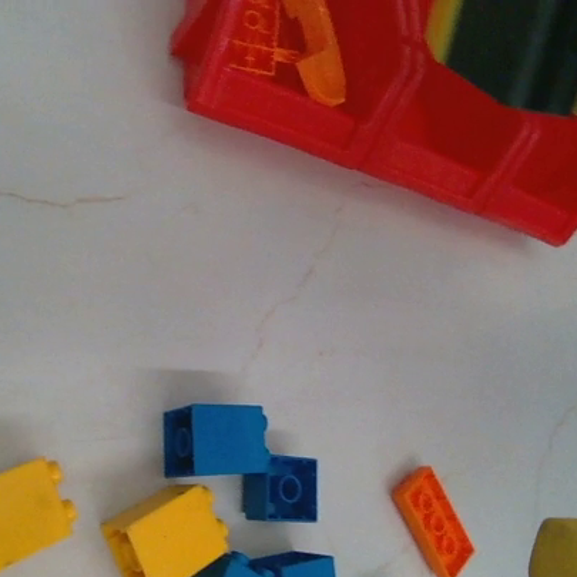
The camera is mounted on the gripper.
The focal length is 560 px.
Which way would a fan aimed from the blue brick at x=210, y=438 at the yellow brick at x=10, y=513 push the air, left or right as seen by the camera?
left

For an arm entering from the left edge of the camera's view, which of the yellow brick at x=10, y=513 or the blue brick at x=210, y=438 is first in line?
the yellow brick

